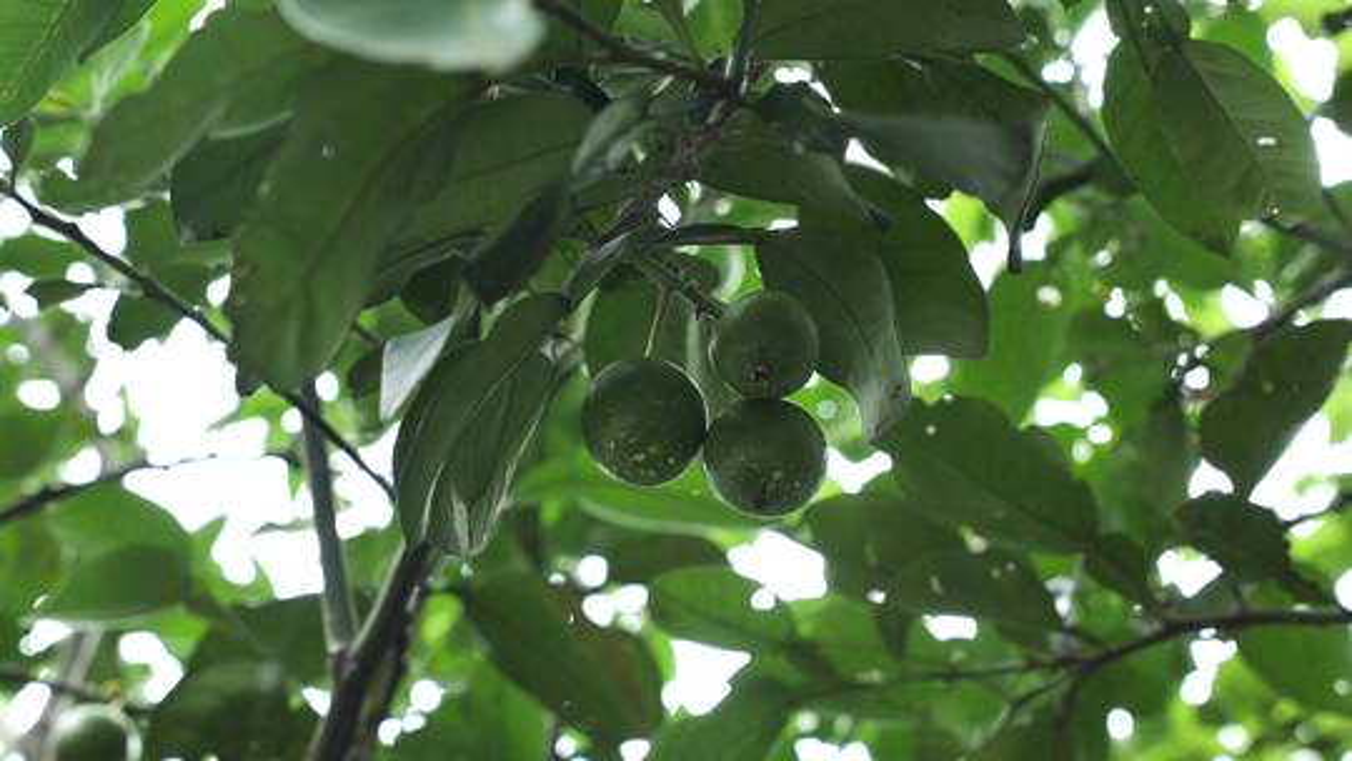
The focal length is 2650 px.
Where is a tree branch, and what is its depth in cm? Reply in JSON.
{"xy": [329, 539], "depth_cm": 122.4}
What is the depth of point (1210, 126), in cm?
102.0
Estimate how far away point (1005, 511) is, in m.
1.196
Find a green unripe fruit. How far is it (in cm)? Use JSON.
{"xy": [644, 421], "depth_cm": 92.9}
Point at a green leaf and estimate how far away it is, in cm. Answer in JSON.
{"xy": [334, 214], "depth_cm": 77.7}
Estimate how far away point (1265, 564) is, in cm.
116.7
